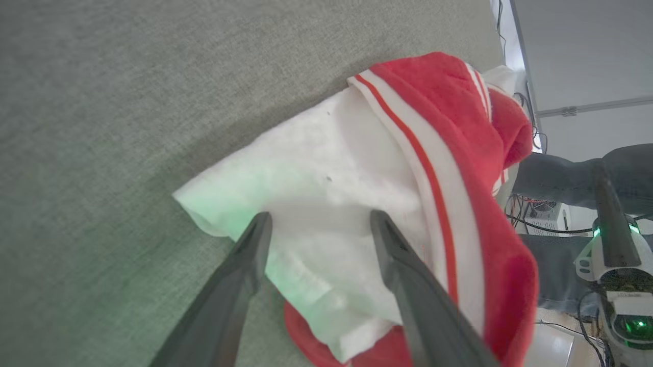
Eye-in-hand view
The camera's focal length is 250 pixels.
<question>Estimate how far from the lens the point at (73,161) is.</question>
<answer>approximately 81 mm</answer>
<question>depth of the point at (240,285)</question>
<answer>approximately 71 mm</answer>
<question>If I'm looking through this camera, how far away is the point at (227,40)?</question>
<answer>approximately 110 mm</answer>
<question>distance from camera to the point at (164,145)?</question>
<answer>approximately 97 mm</answer>
<question>What is the direct line distance between the point at (240,285) and the point at (164,145)?</question>
<answer>approximately 63 mm</answer>
<question>How far is the point at (93,251) away from the point at (314,152)?</question>
<answer>approximately 89 mm</answer>
<question>Tell me how far into the scene the point at (143,226) sits, measured from the camera.</question>
<answer>approximately 93 mm</answer>
<question>what depth is the point at (314,152) at</question>
<answer>approximately 112 mm</answer>
